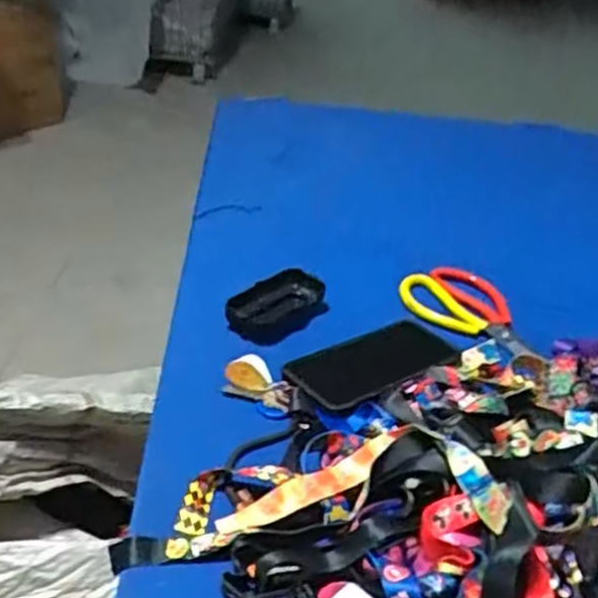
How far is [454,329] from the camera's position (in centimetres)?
74.5

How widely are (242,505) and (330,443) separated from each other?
80 millimetres

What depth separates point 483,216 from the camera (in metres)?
1.189

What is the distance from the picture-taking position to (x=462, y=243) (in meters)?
1.248

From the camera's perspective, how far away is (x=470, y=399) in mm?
586

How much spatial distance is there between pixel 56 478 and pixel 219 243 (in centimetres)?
39.1

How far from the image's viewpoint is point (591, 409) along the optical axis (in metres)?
0.523

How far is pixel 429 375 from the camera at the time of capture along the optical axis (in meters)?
0.607

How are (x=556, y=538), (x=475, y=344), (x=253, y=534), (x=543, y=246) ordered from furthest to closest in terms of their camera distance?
1. (x=543, y=246)
2. (x=475, y=344)
3. (x=253, y=534)
4. (x=556, y=538)

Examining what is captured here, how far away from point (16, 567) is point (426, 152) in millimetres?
860

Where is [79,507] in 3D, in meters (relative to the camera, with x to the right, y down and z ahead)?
(-0.307, 0.291, 1.007)

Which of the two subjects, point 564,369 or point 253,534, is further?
point 564,369

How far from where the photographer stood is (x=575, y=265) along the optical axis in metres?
1.160

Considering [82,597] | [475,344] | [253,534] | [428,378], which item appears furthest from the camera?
[82,597]

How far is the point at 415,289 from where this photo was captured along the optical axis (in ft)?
2.622

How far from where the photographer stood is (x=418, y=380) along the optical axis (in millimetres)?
611

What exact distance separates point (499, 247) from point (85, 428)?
73.4 centimetres

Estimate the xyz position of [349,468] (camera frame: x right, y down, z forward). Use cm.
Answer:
(3.6, 12.2, 52.2)

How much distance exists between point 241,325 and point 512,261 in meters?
0.684

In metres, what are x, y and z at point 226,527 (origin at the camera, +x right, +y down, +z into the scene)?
(-0.049, 0.154, 0.490)

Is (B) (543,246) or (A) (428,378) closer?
(A) (428,378)

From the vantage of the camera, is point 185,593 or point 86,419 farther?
point 86,419

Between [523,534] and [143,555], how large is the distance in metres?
0.238
